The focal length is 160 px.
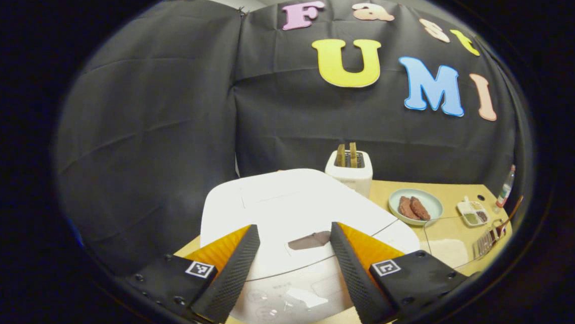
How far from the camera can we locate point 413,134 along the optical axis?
551 mm

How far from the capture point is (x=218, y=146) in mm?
893

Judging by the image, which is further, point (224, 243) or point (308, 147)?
point (308, 147)

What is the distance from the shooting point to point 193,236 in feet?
2.453

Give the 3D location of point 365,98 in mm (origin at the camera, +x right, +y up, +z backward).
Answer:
(351, 324, -611)

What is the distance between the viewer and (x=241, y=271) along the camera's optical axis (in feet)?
0.289

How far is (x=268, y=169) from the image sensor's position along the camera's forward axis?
3.121ft

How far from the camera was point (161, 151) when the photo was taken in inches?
22.72

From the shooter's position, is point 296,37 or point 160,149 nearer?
point 160,149

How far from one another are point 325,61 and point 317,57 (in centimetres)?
5.8

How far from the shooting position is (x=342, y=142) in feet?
2.384

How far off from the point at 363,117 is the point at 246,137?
0.673m

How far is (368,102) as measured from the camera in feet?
2.002

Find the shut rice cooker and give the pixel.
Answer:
[297, 211]

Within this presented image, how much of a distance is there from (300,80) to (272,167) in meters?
0.568

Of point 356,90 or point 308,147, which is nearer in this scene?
point 356,90

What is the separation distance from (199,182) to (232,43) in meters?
1.056

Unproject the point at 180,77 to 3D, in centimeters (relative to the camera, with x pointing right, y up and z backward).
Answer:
(-54.6, 47.4, -56.8)
